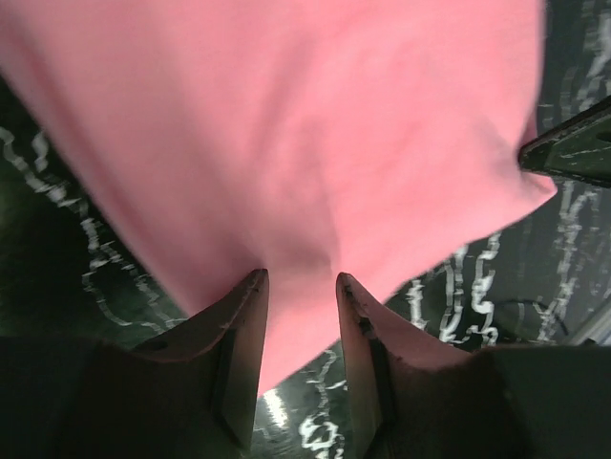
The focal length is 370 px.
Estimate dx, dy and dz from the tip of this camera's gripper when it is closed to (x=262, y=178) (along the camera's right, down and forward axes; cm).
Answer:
(-1.6, -4.1, 0.2)

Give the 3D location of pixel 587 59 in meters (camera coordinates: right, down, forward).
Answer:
(0.205, -0.126, 0.269)

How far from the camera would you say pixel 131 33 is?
116mm

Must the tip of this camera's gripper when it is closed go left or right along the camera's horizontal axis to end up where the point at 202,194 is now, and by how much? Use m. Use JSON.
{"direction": "left", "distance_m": 0.038}

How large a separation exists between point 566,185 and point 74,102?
0.362 metres

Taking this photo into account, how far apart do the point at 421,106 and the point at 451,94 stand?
0.019 metres

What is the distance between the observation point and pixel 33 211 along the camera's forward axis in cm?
11.9

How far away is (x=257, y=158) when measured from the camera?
14.8 centimetres

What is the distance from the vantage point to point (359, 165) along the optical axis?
17.3 centimetres

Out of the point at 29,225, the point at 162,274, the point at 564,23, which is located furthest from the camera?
the point at 564,23

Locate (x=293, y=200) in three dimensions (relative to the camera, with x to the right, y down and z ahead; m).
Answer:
(-0.006, -0.014, 0.161)

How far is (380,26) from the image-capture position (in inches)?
6.11

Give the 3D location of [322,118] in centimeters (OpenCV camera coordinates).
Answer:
(0.6, -4.8, 15.6)

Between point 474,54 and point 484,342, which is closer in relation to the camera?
point 474,54

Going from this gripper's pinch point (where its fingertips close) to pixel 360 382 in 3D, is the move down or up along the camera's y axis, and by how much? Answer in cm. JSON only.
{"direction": "down", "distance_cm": 2.0}

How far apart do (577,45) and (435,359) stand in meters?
0.293

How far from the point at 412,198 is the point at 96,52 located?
0.147m

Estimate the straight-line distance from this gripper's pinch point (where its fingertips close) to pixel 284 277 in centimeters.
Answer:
2.3

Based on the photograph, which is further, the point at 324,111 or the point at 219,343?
the point at 324,111

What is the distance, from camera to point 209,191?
5.65 inches

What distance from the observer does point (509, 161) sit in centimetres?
21.1

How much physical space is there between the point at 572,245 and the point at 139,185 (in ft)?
1.340

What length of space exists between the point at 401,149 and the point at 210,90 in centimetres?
9.4

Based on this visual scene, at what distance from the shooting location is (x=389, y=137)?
0.574 feet

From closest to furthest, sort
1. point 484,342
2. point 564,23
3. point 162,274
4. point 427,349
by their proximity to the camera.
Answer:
point 427,349 → point 162,274 → point 564,23 → point 484,342

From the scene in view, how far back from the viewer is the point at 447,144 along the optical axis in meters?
0.190

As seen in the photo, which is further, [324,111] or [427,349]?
[324,111]
